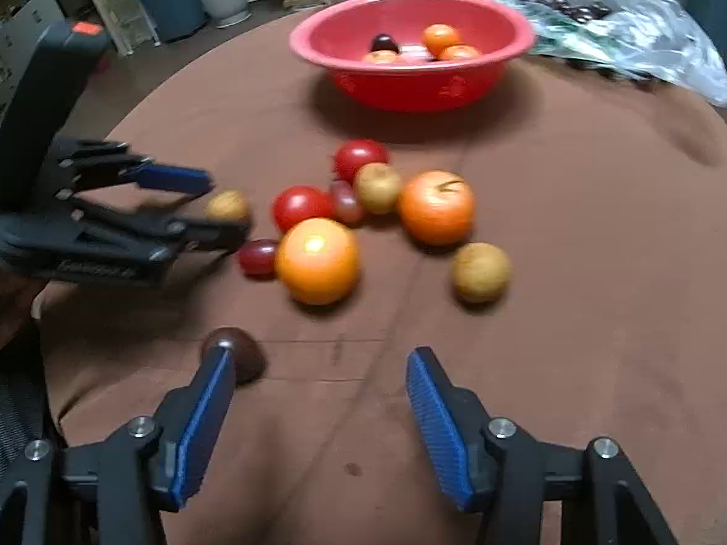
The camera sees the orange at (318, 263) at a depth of 6 inches.
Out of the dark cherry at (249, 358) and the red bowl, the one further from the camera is the red bowl.
